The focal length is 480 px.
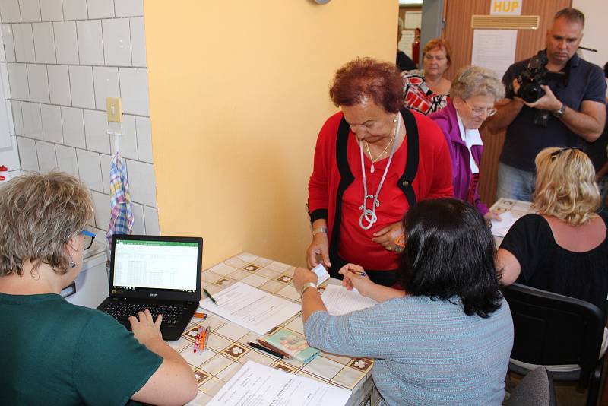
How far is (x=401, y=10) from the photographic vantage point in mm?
5746

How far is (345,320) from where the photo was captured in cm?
126

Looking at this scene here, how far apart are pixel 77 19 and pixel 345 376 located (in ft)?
4.94

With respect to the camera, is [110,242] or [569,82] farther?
[569,82]

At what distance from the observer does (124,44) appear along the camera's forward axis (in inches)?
63.0

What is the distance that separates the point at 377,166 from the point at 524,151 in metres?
1.78

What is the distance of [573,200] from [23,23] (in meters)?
2.22

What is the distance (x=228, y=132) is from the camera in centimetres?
191

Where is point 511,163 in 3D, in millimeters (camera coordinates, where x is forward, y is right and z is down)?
(3246, 1397, -268)

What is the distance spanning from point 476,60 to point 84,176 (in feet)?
11.2

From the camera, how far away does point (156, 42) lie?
61.7 inches

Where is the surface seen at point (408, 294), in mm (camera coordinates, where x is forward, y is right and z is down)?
(1235, 267, 234)

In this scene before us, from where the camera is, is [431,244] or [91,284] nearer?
[431,244]

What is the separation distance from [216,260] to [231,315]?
1.53 feet

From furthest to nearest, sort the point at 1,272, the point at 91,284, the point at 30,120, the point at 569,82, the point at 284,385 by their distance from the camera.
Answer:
the point at 569,82
the point at 30,120
the point at 91,284
the point at 284,385
the point at 1,272

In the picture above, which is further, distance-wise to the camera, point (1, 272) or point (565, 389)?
point (565, 389)

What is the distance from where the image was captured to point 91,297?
177cm

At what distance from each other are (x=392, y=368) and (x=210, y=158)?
105 cm

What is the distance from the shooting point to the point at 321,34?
228 cm

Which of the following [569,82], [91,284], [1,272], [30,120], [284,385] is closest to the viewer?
[1,272]

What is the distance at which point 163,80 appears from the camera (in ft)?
5.31

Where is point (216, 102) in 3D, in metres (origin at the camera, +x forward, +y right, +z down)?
(1.83, -0.33, -0.38)

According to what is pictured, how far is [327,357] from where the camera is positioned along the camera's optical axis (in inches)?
52.9
